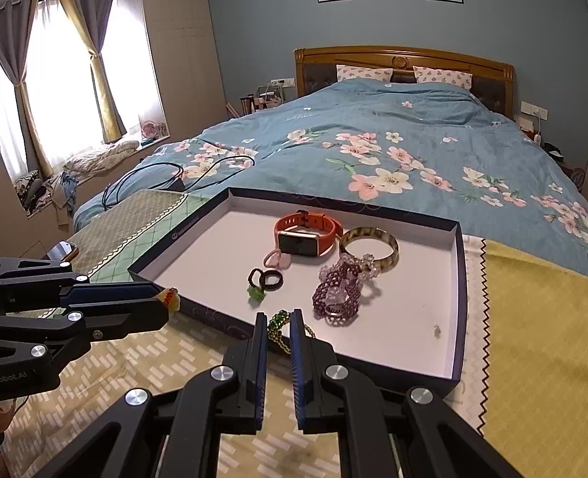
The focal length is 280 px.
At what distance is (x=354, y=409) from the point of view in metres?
0.06

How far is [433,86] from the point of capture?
58.11 inches

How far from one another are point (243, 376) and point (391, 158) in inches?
26.93

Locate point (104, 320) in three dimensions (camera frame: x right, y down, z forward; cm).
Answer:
(-9.0, 3.8, 10.4)

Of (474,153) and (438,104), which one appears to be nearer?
(474,153)

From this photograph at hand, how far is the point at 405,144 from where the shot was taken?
80.0cm

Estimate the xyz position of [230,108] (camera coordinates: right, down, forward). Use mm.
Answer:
(-672, -1433, 2727)

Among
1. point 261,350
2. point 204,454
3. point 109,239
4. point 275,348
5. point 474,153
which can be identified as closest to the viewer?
point 204,454

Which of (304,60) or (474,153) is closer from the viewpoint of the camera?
(474,153)

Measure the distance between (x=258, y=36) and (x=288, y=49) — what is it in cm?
36.3

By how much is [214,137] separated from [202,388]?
1.23 meters

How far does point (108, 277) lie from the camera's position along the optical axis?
0.28 metres

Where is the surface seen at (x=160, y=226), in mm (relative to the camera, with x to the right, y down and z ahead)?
(-194, -19, 370)

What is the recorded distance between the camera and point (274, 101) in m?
2.37

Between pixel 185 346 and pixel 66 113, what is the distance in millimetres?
2610

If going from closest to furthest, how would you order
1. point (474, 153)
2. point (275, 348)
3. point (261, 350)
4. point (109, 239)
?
point (261, 350)
point (275, 348)
point (109, 239)
point (474, 153)

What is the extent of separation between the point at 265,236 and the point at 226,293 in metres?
0.09

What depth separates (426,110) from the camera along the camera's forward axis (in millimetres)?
1315

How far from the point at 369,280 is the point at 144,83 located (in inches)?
106.27

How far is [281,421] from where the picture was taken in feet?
0.49

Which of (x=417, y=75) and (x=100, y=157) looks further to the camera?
(x=100, y=157)

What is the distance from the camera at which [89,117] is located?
1.82 meters

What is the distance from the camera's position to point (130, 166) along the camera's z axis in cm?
195.3
